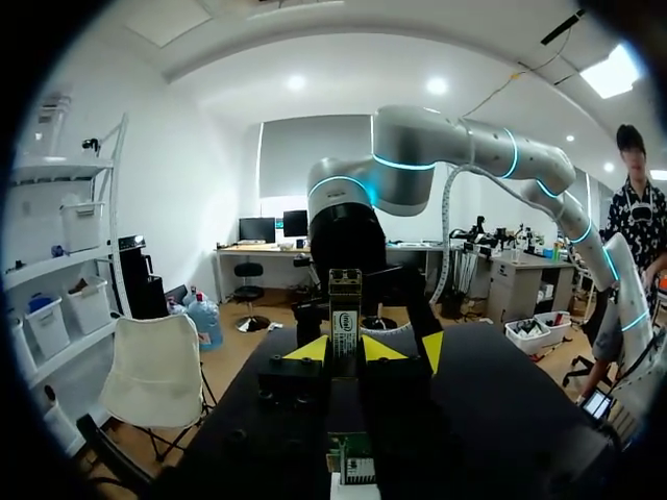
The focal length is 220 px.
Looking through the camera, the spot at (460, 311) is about 2.16 metres away.
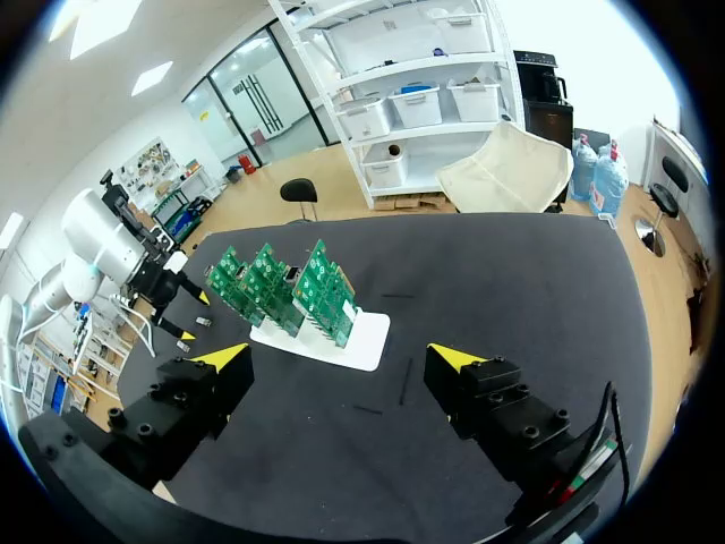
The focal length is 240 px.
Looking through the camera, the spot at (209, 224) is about 3.10 metres away.
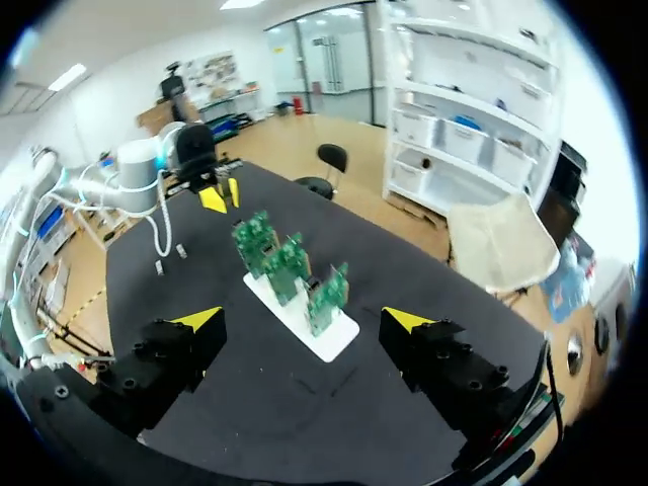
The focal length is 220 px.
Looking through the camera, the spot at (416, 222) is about 1.50 metres away.
